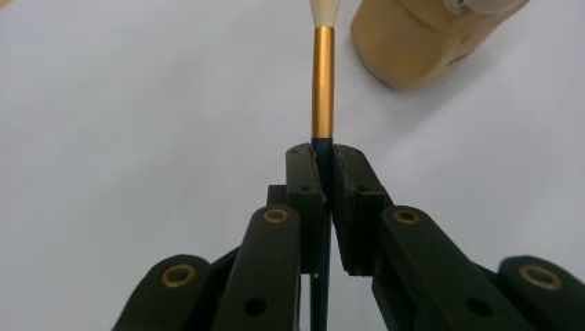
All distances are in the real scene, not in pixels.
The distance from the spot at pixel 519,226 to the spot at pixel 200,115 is 21.1 cm.
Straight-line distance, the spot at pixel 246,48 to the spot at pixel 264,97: 3.6 cm.
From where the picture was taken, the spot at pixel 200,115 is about 19.3 cm away.
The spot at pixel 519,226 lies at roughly 18.2 cm from the camera.
